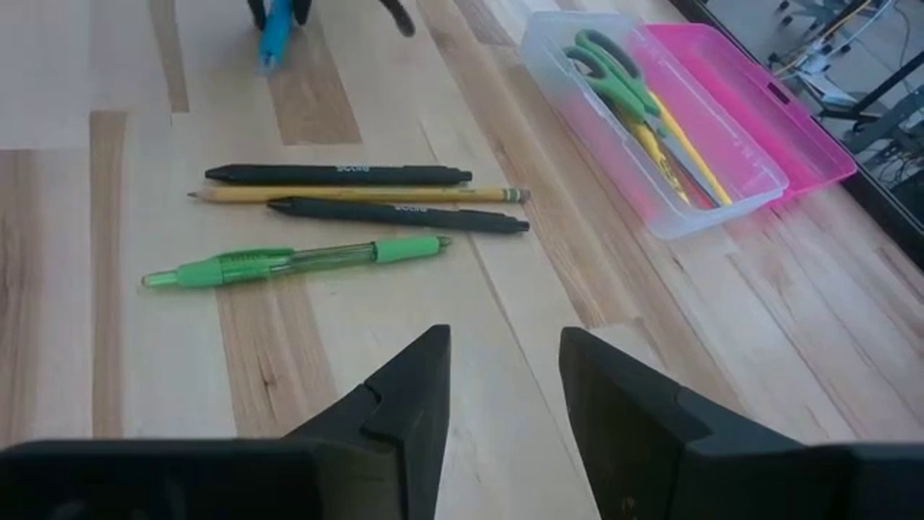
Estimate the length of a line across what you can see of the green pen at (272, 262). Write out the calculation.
Physical size ≈ 14.3 cm
Endpoints: (141, 280), (449, 238)
Apparent size = sqrt((449 - 141)^2 + (280 - 238)^2) = 311 px
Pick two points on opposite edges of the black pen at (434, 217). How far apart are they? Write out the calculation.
Physical size ≈ 14.6 cm
Endpoints: (267, 204), (529, 225)
Apparent size = sqrt((529 - 267)^2 + (225 - 204)^2) = 263 px
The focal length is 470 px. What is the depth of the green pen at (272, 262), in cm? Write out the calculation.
Depth = focal length * physical size / apparent size = 470 * 14.3 / 311 = 21.6 cm
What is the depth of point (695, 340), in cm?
28.8
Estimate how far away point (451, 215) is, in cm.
26.6
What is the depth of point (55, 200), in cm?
20.2
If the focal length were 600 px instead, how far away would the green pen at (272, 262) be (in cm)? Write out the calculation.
Depth = focal length * physical size / apparent size = 600 * 14.3 / 311 = 27.6 cm
